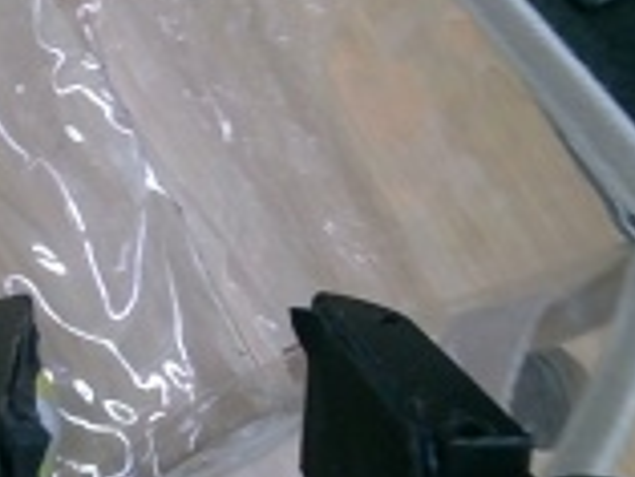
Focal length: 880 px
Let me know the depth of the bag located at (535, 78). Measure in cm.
It's about 17.7 cm away.
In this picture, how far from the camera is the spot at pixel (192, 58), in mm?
Maybe 392 mm.
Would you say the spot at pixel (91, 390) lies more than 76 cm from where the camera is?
no
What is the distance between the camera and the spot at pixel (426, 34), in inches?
Somewhere near 17.7 in.
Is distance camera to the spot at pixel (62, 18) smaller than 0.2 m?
no
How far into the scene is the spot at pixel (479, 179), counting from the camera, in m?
Depth: 0.438 m.
